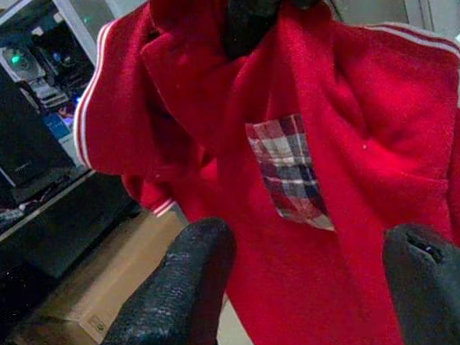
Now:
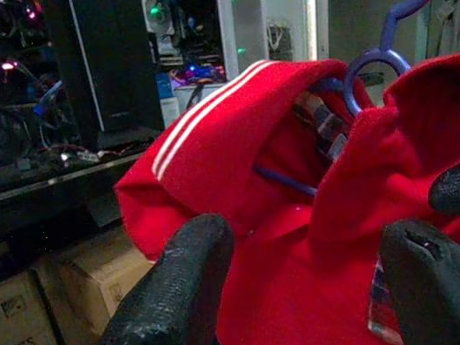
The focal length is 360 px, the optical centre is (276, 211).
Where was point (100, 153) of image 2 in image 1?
[22, 206]
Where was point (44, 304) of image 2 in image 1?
out of view
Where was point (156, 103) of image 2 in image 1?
[56, 144]
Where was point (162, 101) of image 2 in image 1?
[61, 140]
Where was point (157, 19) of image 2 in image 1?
[22, 67]
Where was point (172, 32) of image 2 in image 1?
[43, 73]
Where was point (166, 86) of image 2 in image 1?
[60, 125]
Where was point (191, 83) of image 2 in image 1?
hidden
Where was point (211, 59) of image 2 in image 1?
hidden
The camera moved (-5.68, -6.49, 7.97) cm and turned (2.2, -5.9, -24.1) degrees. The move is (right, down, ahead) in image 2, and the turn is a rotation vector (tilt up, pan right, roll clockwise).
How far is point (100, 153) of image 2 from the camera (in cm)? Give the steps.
Same point in image 1: (22, 206)
Lens distortion: small
Corrected for the turn = (22, 206) rotated by (-2.2, 5.9, 24.1) degrees = (93, 130)
Parallax in y = 130 - 153 = -23 px
Pixels from centre = 130 - 211 = -81 px
Depth = (focal length * move down - pixels from centre * move ahead) / parallax = (360 * (-6.49) - (-81) * 7.97) / (-23) = (-2336.4 - (-645.57)) / (-23) = -1690.83 / (-23) = 73.5 cm
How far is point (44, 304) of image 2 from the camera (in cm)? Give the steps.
Same point in image 1: out of view, so can't triangulate
Depth ≈ 91.1 cm
